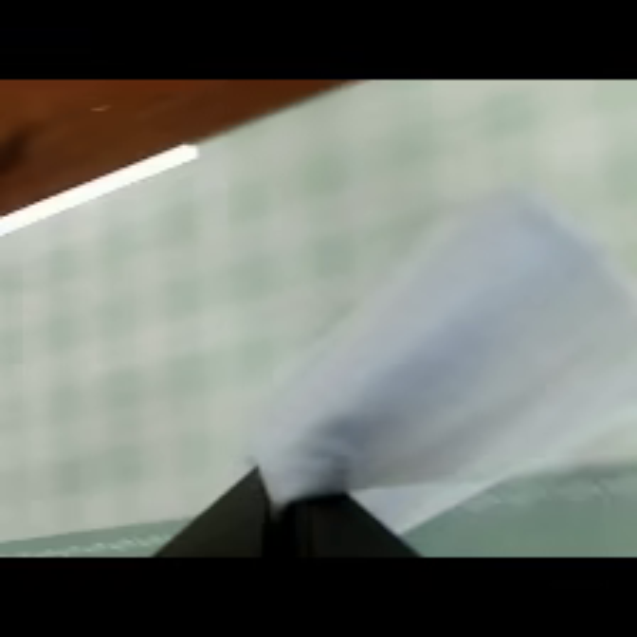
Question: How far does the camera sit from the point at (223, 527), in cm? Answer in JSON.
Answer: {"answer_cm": 14.3}

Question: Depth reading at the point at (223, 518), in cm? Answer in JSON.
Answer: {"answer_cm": 14.8}

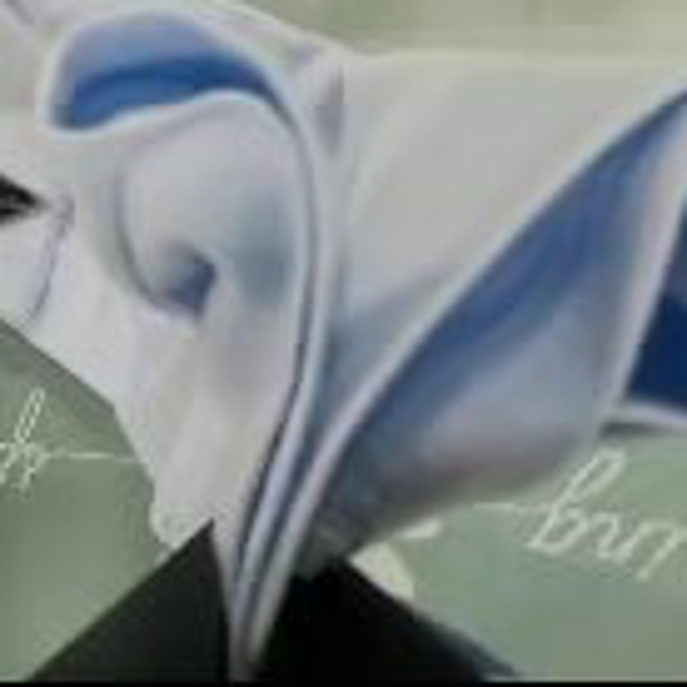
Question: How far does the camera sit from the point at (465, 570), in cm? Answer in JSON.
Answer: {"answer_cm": 41.0}

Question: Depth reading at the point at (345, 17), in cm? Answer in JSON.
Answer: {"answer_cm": 44.5}

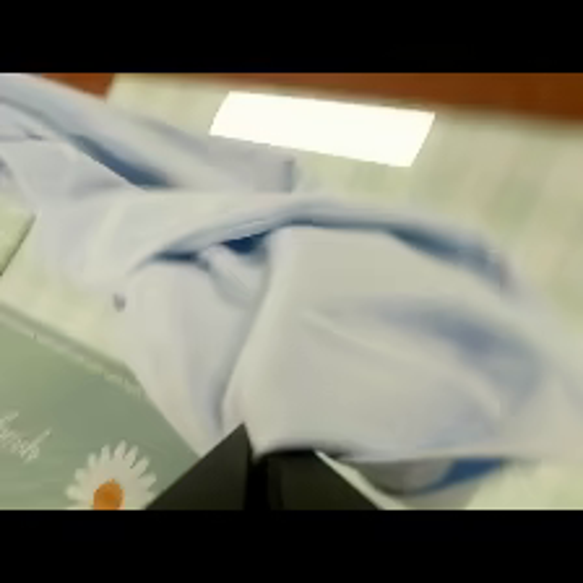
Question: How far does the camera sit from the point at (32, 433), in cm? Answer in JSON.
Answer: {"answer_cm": 71.5}

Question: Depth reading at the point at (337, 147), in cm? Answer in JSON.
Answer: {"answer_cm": 65.7}

